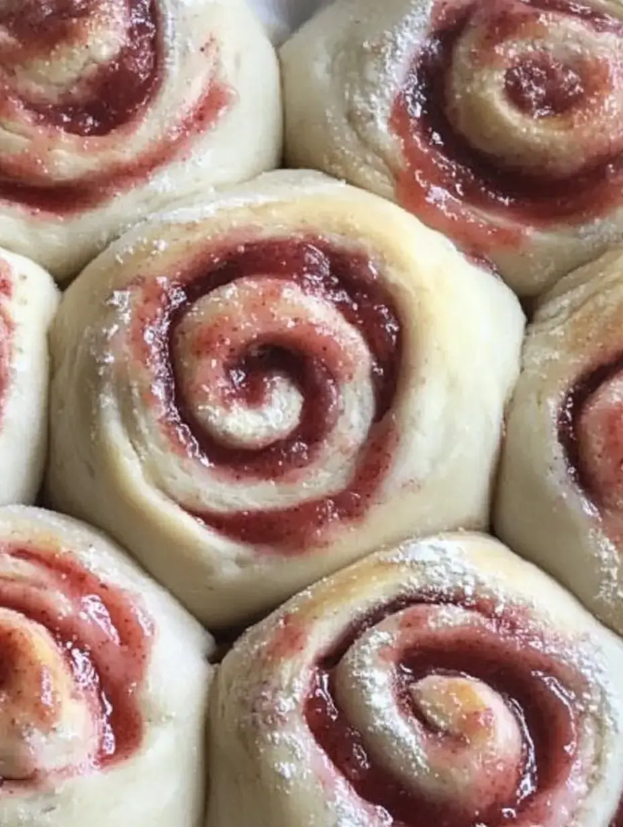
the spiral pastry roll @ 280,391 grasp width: 83 millimetres
